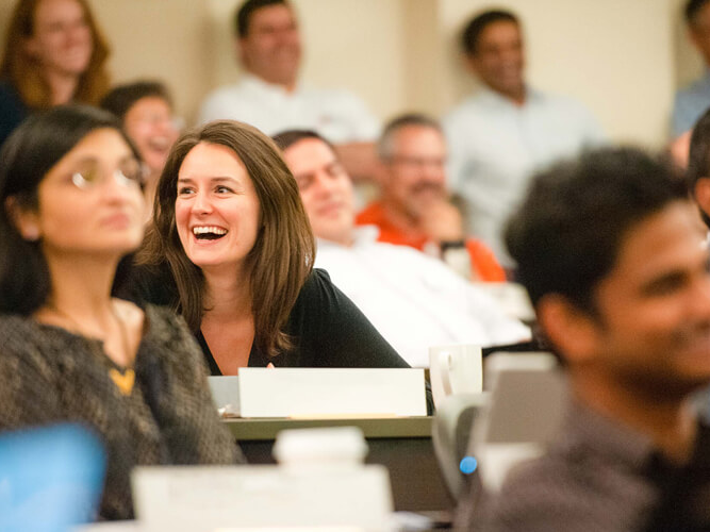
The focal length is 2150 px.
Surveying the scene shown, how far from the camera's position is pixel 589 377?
2.07 meters

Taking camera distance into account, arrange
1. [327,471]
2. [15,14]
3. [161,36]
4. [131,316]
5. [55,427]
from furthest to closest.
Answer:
[161,36], [15,14], [131,316], [55,427], [327,471]

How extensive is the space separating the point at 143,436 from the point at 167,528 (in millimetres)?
847

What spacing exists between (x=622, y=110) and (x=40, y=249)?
8.69 metres

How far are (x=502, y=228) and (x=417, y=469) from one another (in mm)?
1452

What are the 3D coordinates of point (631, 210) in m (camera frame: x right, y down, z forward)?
(0.27, -0.05, 2.09)

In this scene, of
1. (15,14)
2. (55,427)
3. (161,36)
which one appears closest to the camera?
(55,427)

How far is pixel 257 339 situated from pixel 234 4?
570cm

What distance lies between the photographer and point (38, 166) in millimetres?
3051

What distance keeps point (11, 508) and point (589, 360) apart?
617 mm

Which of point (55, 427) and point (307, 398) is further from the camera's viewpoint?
point (307, 398)

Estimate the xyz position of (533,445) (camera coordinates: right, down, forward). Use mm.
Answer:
(192, 193, 2313)

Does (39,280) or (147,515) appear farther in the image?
(39,280)

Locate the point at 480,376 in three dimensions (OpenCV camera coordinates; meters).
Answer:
(0.25, 0.22, 4.34)

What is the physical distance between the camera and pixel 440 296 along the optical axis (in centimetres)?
756

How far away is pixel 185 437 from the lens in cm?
322

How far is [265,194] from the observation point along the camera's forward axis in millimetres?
5050

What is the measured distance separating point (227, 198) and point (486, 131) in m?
5.59

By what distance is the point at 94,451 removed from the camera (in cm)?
282

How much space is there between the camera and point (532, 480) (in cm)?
200

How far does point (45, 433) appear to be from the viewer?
109 inches

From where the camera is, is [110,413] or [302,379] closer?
[110,413]

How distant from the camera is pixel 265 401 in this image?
3.86 metres
